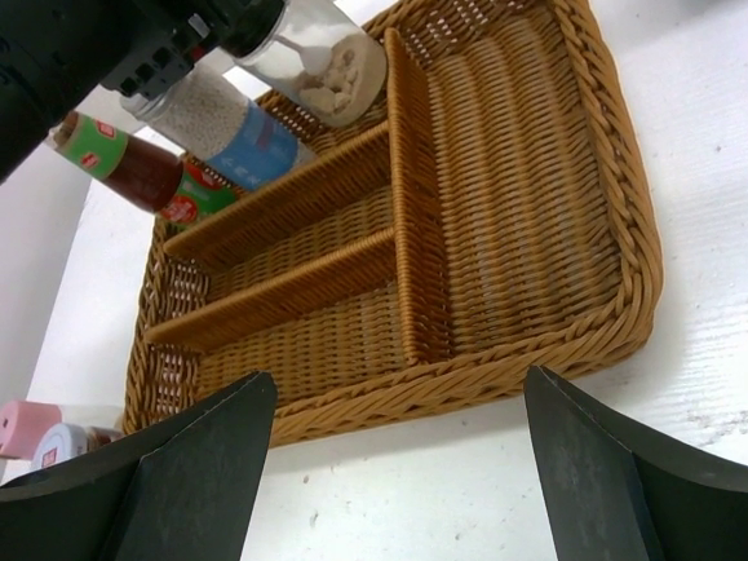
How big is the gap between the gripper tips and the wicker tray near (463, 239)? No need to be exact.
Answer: 20 cm
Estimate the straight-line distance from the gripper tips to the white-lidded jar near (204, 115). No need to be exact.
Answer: 29 cm
